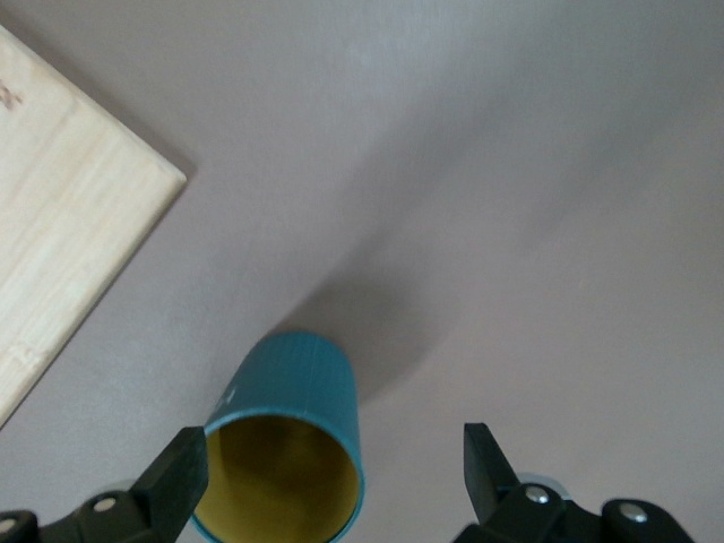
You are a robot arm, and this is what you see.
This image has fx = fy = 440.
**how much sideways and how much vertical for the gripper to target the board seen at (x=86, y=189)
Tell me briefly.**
It needs 14 cm left and 10 cm up.

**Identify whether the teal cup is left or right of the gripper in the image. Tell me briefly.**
My answer: left.

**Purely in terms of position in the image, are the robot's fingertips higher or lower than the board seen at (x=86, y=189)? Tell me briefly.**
In the image, the robot's fingertips appear lower than the board seen at (x=86, y=189).

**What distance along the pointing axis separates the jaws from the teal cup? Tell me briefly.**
Around 12 cm to go.

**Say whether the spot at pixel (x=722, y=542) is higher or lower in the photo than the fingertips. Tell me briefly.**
The spot at pixel (x=722, y=542) is lower in the photo.

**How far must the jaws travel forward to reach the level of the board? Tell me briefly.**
Something like 9 cm.

